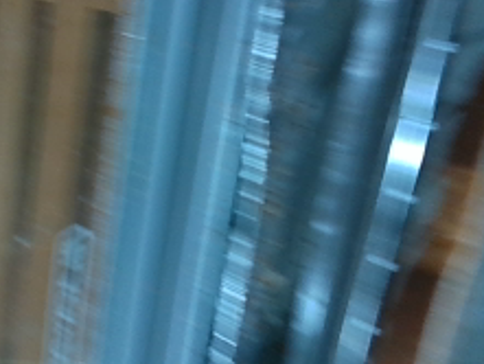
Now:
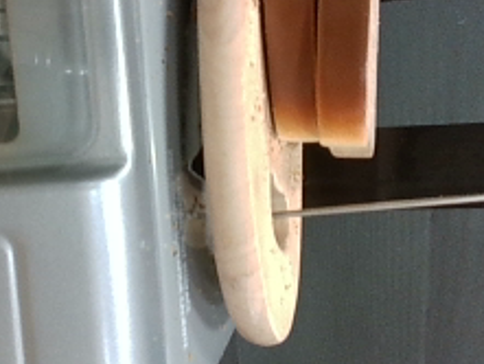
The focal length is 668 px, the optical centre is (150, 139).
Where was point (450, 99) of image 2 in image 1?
out of view
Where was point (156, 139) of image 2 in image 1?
out of view
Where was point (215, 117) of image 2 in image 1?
out of view
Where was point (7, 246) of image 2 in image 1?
out of view
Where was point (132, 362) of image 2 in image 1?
out of view
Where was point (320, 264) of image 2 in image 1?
out of view
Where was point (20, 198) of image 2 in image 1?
out of view
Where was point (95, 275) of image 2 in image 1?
out of view
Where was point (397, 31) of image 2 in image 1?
out of view
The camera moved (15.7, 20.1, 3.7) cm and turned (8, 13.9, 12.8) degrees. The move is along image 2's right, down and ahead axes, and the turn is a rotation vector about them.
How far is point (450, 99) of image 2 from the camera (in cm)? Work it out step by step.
Match in image 1: out of view, so can't triangulate
Estimated depth ≈ 41.7 cm
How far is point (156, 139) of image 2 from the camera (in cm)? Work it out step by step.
Match in image 1: out of view, so can't triangulate
Estimated depth ≈ 15.4 cm
